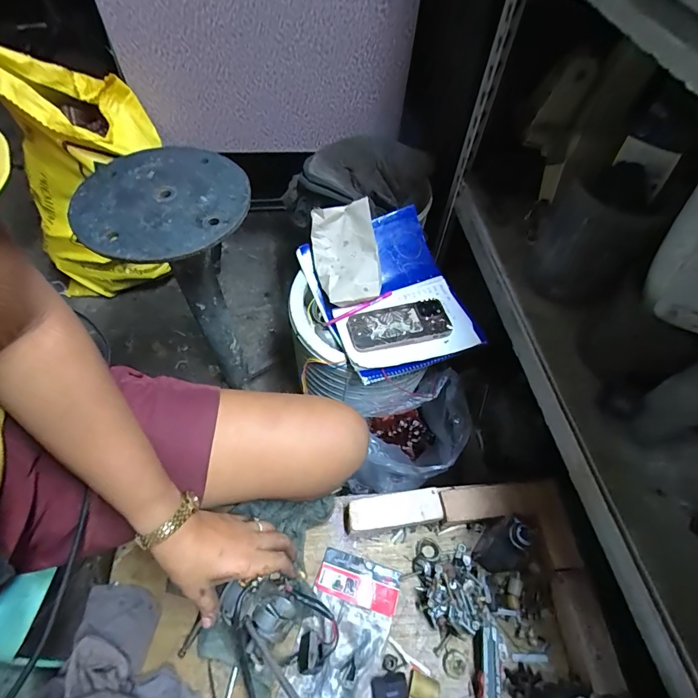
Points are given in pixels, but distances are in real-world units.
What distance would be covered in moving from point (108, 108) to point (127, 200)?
44.7 cm

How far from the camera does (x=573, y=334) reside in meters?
0.574

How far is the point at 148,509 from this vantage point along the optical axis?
350mm

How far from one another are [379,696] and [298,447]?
29.1cm

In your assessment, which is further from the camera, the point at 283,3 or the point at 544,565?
the point at 283,3

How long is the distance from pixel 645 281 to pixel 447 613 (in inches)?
18.32

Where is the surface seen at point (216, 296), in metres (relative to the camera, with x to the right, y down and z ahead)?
(-0.225, -0.088, 0.668)

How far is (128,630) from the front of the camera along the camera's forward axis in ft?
1.512

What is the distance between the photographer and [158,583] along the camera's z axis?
0.499m

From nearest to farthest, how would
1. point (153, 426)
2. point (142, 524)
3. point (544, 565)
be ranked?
point (142, 524)
point (153, 426)
point (544, 565)

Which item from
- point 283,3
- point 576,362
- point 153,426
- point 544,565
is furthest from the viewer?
point 283,3

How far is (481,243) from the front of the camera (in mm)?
719

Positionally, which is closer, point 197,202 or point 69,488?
point 69,488

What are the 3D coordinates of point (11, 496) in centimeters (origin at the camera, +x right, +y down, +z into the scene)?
(-27.9, 12.2, 32.6)

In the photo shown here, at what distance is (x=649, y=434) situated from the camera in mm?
487

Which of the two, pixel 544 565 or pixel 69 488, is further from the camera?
pixel 544 565

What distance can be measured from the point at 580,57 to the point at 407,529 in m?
0.697

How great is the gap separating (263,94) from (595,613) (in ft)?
3.366

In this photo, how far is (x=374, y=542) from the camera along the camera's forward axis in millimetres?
525

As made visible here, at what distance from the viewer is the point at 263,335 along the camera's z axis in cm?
109.4

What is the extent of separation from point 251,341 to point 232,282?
23.1cm

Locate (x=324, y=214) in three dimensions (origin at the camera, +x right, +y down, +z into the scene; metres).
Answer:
(-0.040, -0.223, 0.650)

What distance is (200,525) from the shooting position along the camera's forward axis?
390 mm
